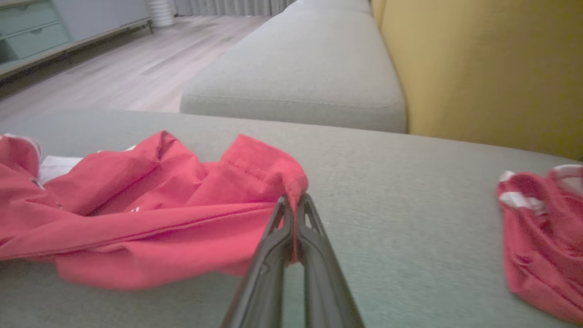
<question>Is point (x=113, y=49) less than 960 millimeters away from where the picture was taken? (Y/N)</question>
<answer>N.</answer>
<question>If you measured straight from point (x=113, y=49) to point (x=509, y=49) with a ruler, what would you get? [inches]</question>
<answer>118.5 inches.</answer>
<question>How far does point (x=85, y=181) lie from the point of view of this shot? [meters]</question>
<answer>0.200 meters.</answer>
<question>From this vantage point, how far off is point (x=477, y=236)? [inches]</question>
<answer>7.7 inches.</answer>
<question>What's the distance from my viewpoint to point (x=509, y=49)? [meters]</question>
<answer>0.307 meters.</answer>
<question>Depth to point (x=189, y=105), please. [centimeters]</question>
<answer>54.4 centimeters.</answer>
